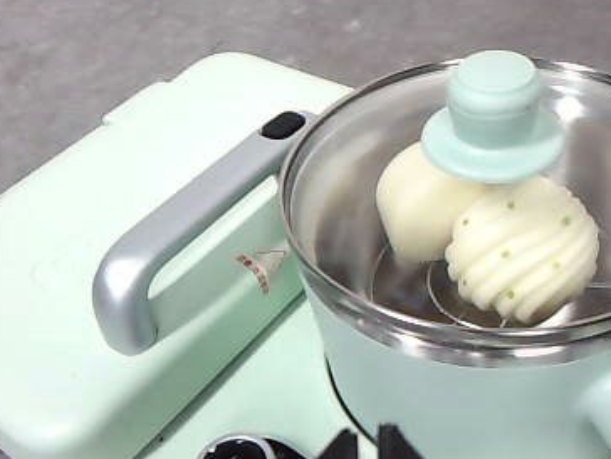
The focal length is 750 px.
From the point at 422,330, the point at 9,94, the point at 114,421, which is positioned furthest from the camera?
the point at 9,94

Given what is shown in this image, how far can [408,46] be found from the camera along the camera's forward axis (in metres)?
0.631

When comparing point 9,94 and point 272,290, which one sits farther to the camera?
point 9,94

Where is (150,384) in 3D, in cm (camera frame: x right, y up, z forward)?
(-6.3, -6.3, 31.1)

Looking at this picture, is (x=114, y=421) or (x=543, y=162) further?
(x=114, y=421)

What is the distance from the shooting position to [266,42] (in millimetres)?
676

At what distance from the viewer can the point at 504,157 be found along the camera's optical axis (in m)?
0.251

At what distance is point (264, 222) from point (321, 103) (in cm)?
11.1

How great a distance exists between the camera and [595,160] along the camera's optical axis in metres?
0.305

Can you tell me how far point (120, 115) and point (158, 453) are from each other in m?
0.227

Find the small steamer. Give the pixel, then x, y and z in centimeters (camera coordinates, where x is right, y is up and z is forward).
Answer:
[485, 394], at (5.8, -5.3, 23.8)

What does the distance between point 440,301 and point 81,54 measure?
1.685ft

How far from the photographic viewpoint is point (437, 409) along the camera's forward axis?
253mm

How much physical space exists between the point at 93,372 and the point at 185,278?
53mm

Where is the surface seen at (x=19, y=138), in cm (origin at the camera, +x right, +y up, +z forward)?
(-22.5, 7.1, 62.6)

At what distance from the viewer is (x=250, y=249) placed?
34.8 cm

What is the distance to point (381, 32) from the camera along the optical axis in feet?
2.149

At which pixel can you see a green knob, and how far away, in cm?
(494,115), 24.4 cm

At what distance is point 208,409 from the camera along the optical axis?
33.0cm

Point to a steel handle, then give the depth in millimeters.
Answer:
(175, 249), 311 millimeters
